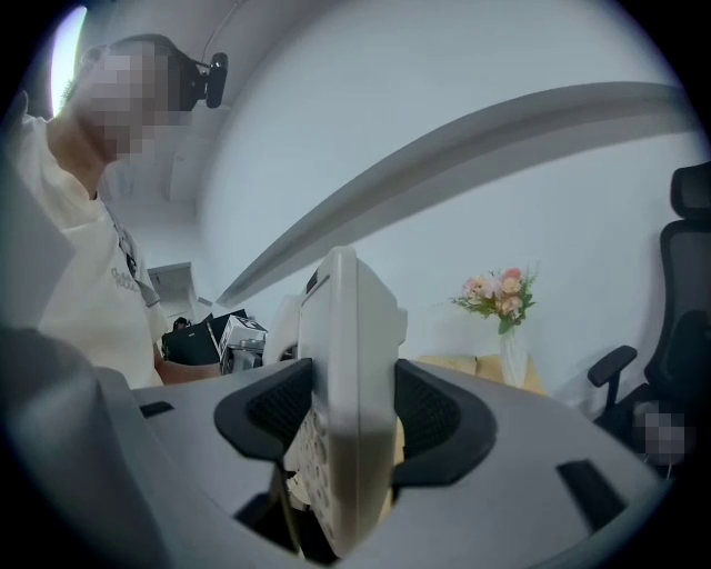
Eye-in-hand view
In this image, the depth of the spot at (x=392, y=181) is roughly 587 mm.
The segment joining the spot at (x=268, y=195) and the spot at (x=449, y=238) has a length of 901 mm.
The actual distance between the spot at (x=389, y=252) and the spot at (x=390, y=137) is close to 410 mm.
